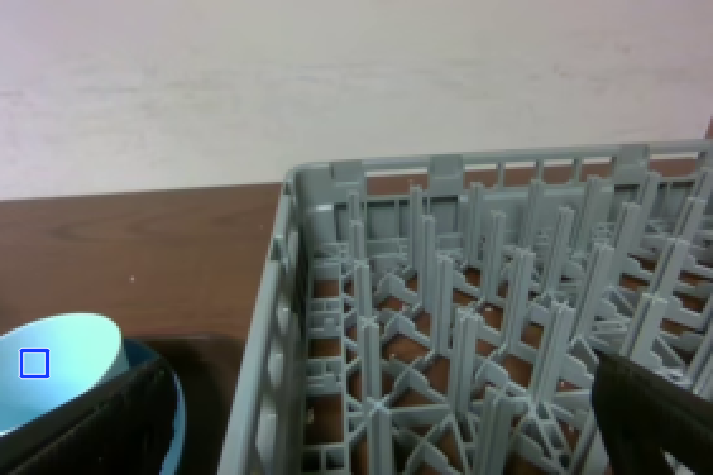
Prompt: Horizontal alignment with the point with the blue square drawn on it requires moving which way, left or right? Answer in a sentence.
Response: Pretty sure it's left.

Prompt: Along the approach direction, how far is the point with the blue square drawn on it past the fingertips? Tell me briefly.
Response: Roughly 4 in.

